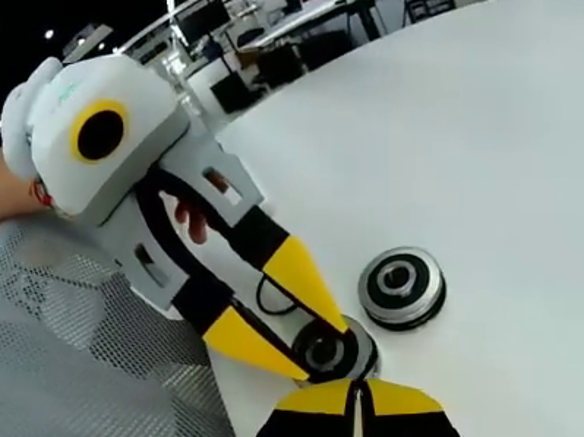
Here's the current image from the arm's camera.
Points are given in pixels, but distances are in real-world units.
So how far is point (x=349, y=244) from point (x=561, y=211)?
140 millimeters
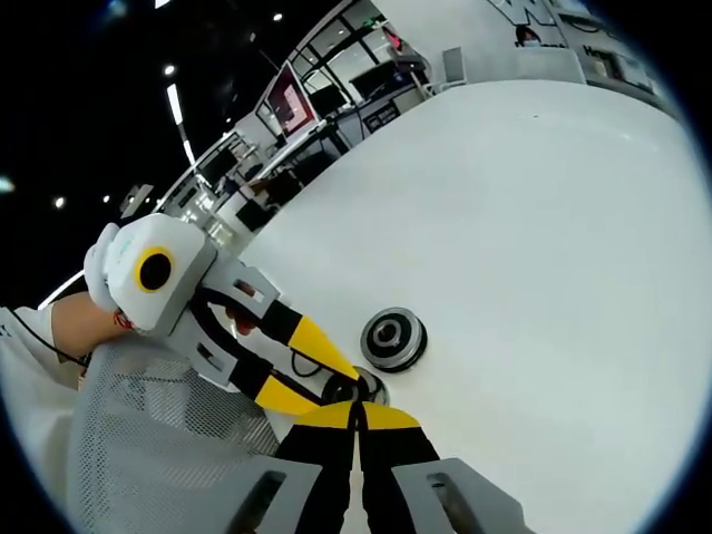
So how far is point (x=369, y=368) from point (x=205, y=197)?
4766 millimeters
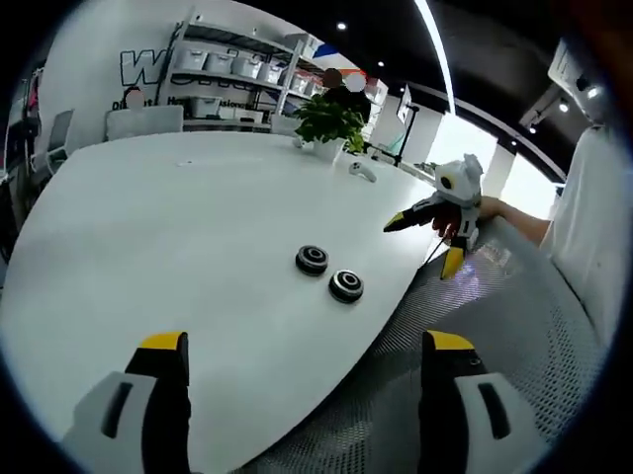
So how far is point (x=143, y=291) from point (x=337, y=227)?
336 millimeters
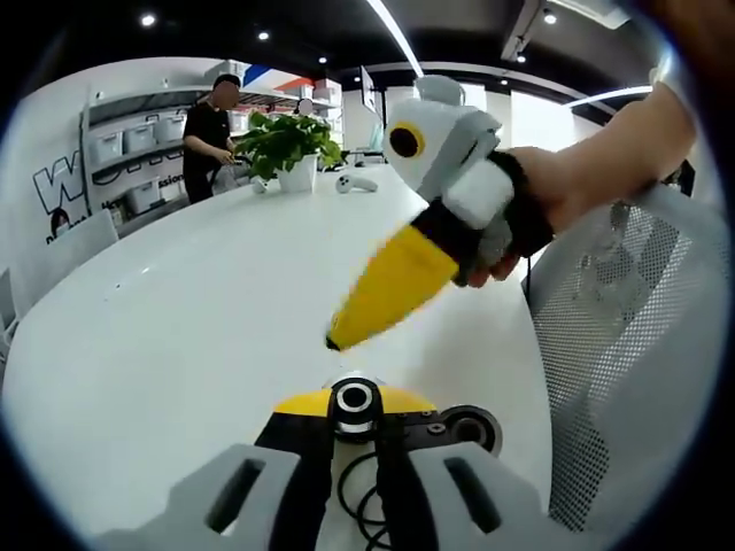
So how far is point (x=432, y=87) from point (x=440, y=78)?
12 millimeters
